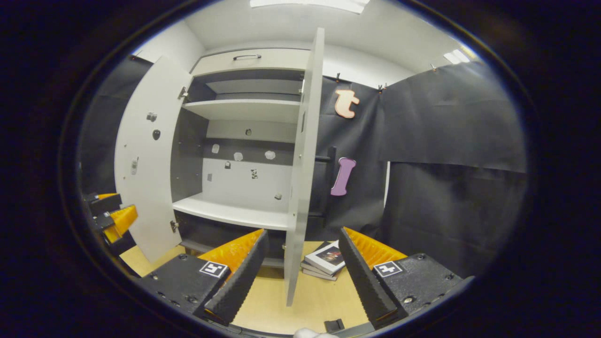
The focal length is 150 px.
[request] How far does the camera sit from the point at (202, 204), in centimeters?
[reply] It's roughly 52.5 cm from the lens.
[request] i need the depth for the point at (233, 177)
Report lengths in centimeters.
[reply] About 70.6 cm from the camera.
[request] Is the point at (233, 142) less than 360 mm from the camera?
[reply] Nope.
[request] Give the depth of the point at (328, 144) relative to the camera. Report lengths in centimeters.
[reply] I'd say 98.1 cm.
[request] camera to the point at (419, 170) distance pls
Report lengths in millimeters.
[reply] Roughly 679 mm from the viewpoint.
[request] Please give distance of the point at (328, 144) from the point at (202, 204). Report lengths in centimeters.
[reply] Around 84.4 cm.
